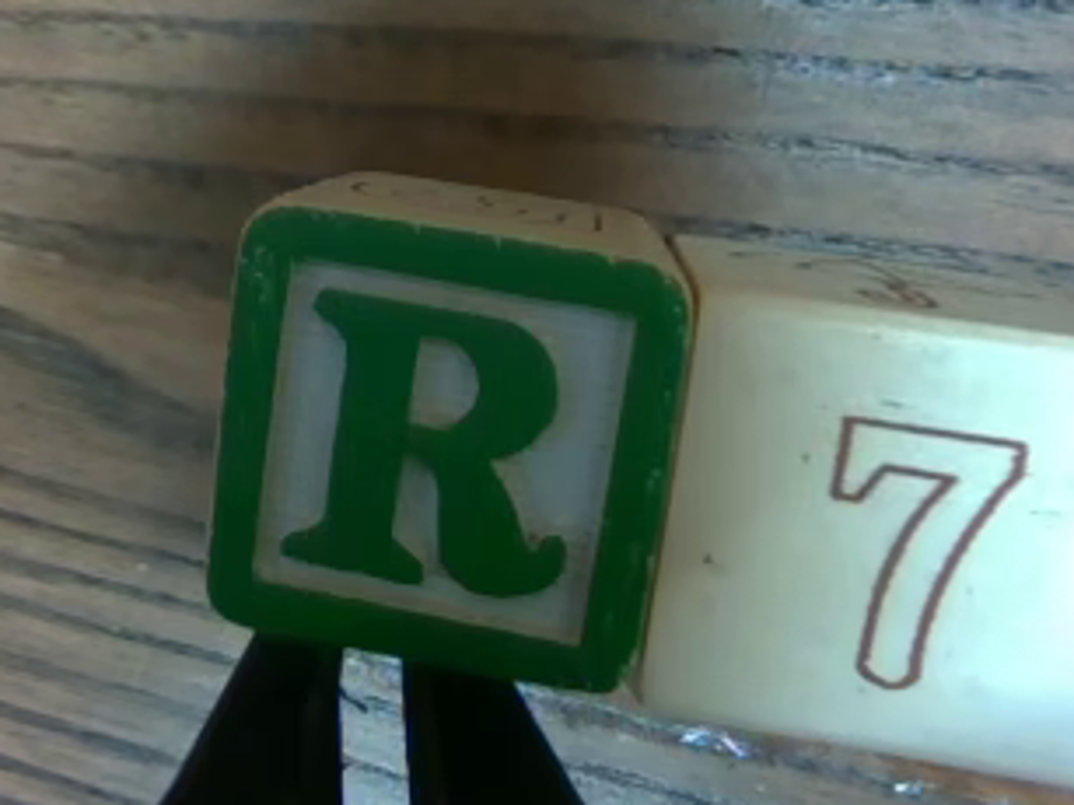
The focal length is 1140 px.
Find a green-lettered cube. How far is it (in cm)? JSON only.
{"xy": [463, 316], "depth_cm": 7.4}
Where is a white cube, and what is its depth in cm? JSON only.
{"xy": [935, 421], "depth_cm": 7.1}
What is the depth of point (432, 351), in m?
0.074
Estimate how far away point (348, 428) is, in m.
0.076
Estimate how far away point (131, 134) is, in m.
0.108
